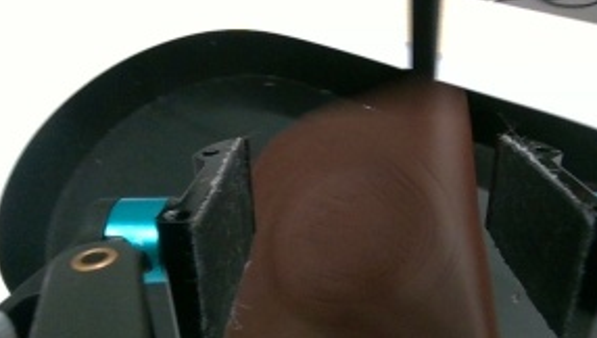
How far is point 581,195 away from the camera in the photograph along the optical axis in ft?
0.247

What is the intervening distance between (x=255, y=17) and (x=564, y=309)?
0.248m

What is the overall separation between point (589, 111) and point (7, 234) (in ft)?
0.853

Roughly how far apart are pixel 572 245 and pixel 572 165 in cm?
10.8

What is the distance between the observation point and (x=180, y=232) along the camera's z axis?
7.7 centimetres

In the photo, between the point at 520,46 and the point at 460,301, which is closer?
the point at 460,301

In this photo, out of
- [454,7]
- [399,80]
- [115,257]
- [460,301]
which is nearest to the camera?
[115,257]

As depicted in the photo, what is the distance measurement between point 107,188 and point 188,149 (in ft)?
0.135

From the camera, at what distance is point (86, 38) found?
0.991ft

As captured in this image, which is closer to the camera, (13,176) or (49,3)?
(13,176)

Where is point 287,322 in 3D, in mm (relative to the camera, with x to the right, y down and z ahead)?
(-4, 53, 153)

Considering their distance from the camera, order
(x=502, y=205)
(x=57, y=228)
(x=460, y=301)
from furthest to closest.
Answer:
(x=57, y=228) → (x=460, y=301) → (x=502, y=205)

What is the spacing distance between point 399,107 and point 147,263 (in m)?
0.134

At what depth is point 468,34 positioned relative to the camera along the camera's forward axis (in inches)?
10.06

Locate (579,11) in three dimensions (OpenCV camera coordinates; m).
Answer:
(0.745, -0.419, 1.163)

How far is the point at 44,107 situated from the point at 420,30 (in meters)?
0.216

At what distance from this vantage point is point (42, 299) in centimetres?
6.5

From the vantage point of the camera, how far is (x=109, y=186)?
0.718 ft

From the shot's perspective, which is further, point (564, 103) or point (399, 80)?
point (564, 103)

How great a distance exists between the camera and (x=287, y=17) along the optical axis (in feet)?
0.909

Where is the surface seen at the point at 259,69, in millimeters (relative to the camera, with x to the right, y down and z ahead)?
(-19, -51, 239)

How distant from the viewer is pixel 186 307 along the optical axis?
8.0cm

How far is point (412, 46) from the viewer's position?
0.526 feet
